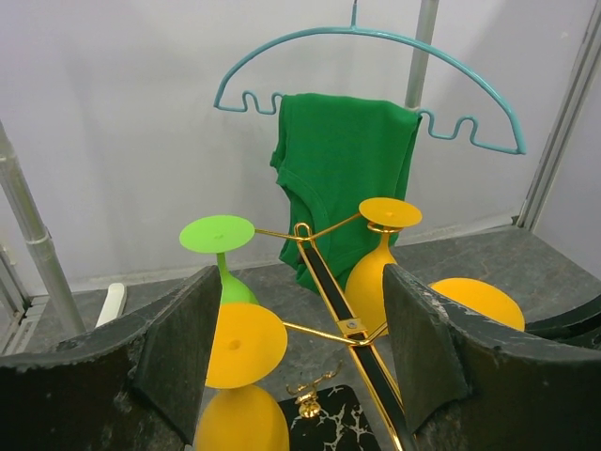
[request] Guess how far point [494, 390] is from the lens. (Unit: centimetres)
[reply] Around 6.2 centimetres.
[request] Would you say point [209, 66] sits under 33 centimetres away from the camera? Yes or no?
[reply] No
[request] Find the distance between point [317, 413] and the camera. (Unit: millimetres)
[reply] Looks like 491 millimetres.
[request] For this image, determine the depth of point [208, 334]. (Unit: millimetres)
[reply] Around 127 millimetres.
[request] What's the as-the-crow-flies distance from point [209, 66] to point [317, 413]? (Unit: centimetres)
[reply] Looks like 54.6 centimetres.
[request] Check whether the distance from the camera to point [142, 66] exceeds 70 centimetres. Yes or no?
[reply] No
